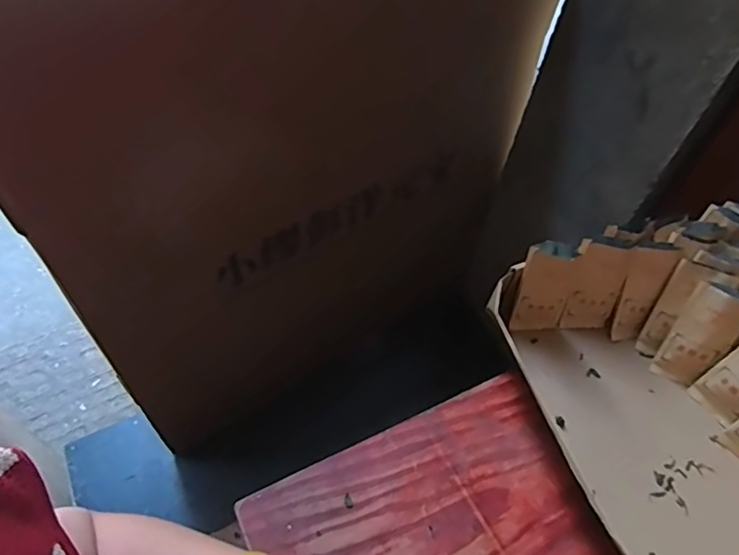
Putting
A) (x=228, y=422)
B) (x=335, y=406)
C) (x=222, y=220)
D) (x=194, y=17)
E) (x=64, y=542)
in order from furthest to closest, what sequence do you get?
(x=335, y=406) → (x=228, y=422) → (x=222, y=220) → (x=194, y=17) → (x=64, y=542)

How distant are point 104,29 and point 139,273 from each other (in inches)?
11.68

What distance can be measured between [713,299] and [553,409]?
0.592 ft

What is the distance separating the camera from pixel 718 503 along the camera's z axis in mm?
506

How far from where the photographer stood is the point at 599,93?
0.763 metres

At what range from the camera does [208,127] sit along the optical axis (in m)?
0.611

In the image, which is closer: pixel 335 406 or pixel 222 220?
pixel 222 220

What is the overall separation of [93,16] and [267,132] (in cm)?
23.2

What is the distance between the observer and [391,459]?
0.511 meters

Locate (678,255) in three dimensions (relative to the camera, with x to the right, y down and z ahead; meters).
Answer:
(0.302, -0.021, 0.552)

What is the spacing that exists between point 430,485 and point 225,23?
479 millimetres

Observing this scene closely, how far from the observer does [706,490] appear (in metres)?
0.513

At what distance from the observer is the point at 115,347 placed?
0.708m

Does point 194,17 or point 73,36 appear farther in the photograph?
point 194,17

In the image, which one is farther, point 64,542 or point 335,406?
point 335,406

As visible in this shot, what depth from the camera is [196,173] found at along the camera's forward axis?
641 millimetres

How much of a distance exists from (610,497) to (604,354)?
0.149m

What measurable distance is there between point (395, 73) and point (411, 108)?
55mm

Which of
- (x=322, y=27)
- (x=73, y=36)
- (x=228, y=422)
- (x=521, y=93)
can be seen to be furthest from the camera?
(x=228, y=422)

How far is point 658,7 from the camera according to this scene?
633mm

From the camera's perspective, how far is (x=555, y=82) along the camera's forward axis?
83.2 centimetres

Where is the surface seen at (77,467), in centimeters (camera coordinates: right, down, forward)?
(-51.8, 33.6, 95.4)

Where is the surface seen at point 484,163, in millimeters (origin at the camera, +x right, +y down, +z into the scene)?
(189, -190, 922)
